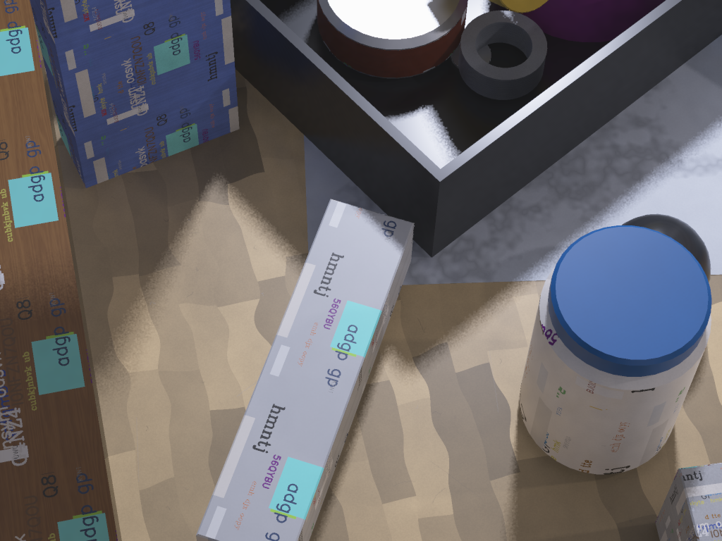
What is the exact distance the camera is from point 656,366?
0.785m

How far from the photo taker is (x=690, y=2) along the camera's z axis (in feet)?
3.125

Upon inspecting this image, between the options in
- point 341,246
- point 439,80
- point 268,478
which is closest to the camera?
point 268,478

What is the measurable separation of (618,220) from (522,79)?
9.6 centimetres

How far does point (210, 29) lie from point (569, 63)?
224 mm

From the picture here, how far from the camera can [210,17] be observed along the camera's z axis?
889 millimetres

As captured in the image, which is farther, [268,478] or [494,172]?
[494,172]

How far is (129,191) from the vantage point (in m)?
0.963

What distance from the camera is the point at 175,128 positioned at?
955 millimetres

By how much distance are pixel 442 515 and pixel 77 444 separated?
2.431 feet

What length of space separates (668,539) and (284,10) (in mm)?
381

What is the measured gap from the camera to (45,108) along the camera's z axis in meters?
1.732

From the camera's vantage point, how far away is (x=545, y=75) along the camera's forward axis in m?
1.003

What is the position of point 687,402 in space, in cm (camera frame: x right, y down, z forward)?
(16.7, 6.8, 90.6)

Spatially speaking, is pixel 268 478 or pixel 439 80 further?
pixel 439 80

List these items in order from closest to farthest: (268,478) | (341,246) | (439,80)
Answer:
(268,478) → (341,246) → (439,80)

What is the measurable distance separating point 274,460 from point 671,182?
0.285 metres

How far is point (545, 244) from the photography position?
37.44 inches

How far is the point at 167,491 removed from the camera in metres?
0.876

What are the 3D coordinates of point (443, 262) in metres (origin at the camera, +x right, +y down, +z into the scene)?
(0.044, -0.004, 0.944)

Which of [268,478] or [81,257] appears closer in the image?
[268,478]

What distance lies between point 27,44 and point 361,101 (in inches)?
36.98

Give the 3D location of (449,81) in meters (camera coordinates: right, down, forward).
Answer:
(0.050, -0.107, 1.000)
